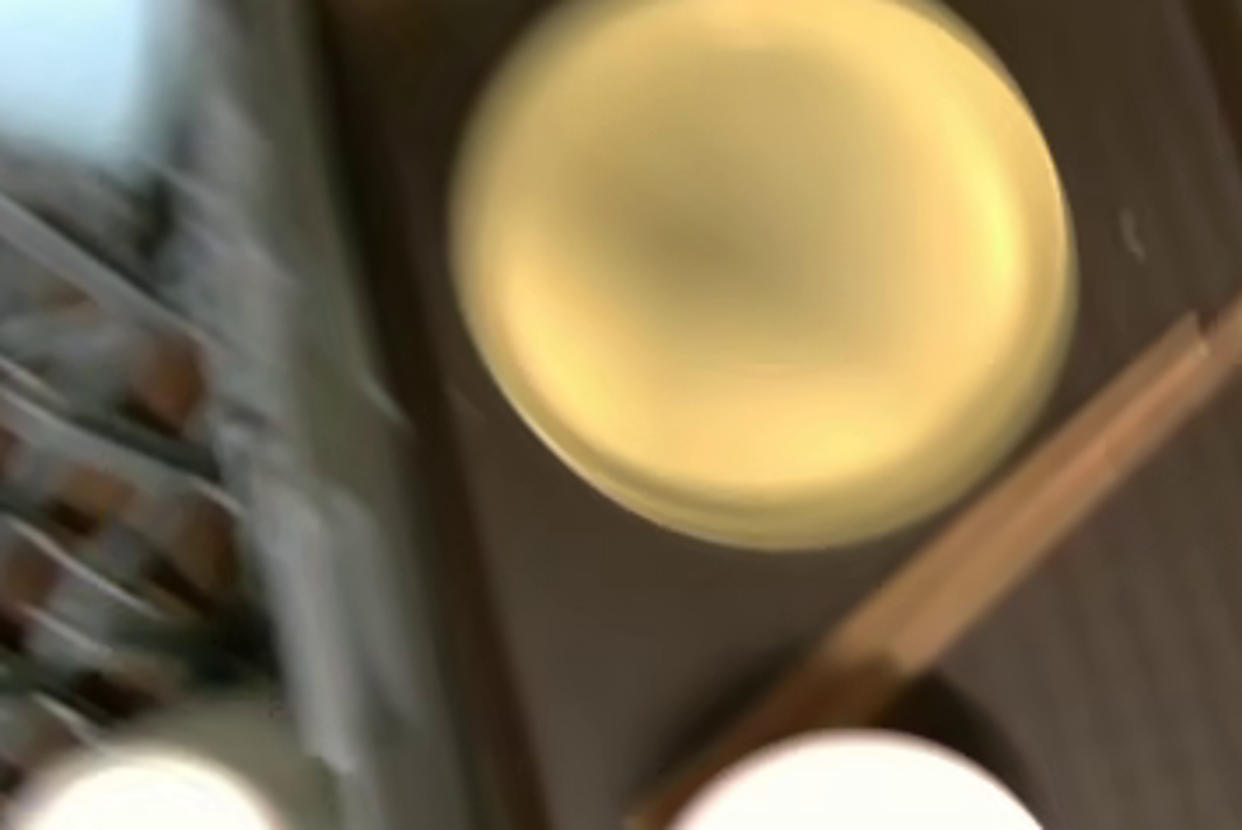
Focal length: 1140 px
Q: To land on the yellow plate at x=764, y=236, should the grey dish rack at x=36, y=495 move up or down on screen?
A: up
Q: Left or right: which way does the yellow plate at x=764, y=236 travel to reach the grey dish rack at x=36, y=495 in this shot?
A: left
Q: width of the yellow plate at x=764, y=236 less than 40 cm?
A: yes
